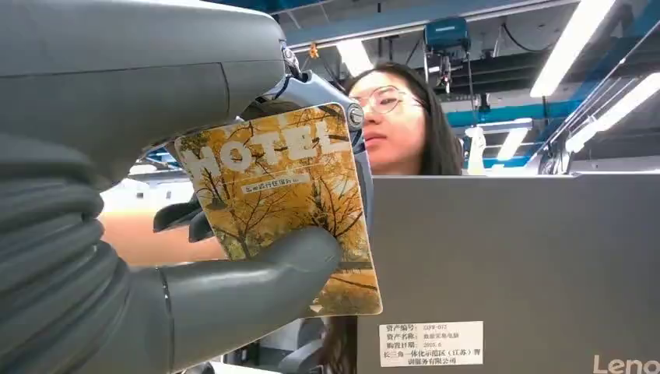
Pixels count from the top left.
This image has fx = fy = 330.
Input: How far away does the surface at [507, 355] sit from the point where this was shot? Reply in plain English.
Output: The surface at [507, 355] sits 0.189 meters from the camera.
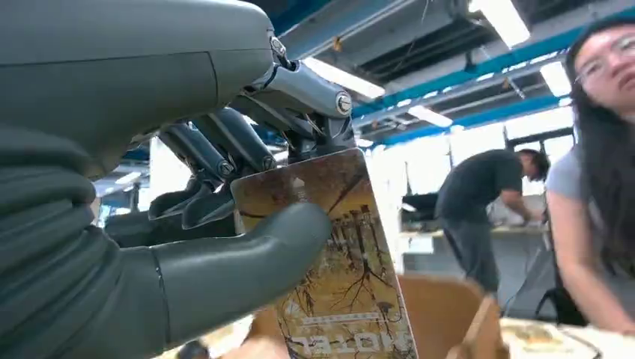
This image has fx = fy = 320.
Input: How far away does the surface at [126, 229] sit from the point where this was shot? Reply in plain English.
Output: The surface at [126, 229] sits 0.681 meters from the camera.
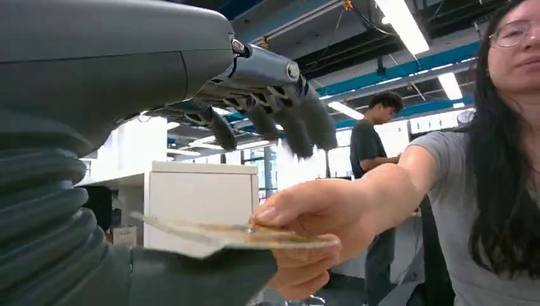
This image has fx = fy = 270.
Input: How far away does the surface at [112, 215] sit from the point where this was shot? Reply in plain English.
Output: The surface at [112, 215] sits 0.677 meters from the camera.
